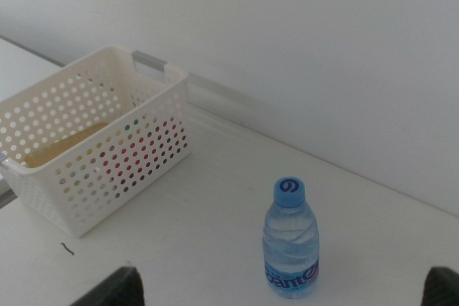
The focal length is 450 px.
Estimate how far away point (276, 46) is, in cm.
63.4
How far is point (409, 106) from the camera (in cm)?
56.0
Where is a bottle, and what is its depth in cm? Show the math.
Position in the image: (290, 241)
Opposite edges: (263, 238), (318, 238)
Size in pixels = 318 - 263 = 55 px
Physical size ≈ 5.9 cm
Depth = focal length · physical size / size in pixels = 450 · 5.9 / 55 = 48.3 cm
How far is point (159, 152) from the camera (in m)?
0.679
